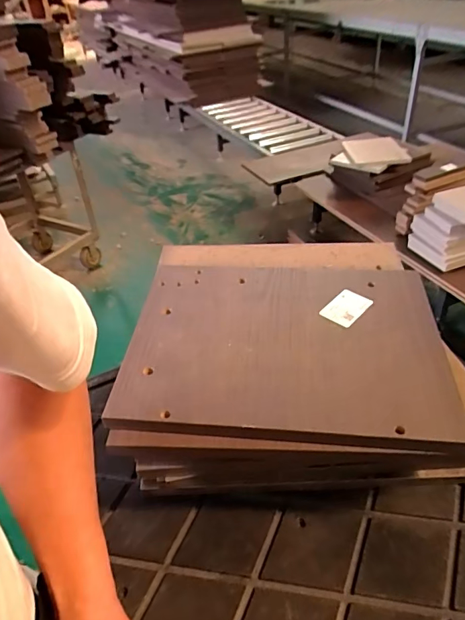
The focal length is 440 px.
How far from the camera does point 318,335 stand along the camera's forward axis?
509 mm

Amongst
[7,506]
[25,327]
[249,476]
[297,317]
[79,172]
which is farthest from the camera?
[79,172]

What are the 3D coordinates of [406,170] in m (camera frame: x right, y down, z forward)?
(0.837, -0.668, 2.187)

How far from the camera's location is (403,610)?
0.420 m

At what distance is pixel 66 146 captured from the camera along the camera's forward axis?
1.948 meters

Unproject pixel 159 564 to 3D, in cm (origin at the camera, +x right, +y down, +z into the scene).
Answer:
(-7.8, 27.2, 46.1)

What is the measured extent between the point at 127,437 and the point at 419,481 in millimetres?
341

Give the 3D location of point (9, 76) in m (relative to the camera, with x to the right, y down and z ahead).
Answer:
(-0.771, -0.801, 1.552)

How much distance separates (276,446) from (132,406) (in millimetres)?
148

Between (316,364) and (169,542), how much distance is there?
252mm

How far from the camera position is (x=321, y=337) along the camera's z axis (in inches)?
19.93

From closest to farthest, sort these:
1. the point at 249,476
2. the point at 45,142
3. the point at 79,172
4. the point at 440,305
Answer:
the point at 249,476 → the point at 45,142 → the point at 440,305 → the point at 79,172

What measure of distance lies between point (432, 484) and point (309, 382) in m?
0.214

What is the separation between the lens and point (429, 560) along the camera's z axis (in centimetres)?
45.7

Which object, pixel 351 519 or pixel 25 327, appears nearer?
pixel 25 327

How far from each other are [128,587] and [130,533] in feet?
0.176

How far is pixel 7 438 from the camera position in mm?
329

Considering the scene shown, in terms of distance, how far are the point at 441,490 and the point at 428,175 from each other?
1.702 meters

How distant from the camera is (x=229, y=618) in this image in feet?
1.368

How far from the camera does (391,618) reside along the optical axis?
41.5 cm

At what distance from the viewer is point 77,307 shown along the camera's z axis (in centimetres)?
30.0

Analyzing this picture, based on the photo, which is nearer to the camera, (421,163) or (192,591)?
(192,591)

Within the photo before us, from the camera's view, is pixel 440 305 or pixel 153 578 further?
pixel 440 305
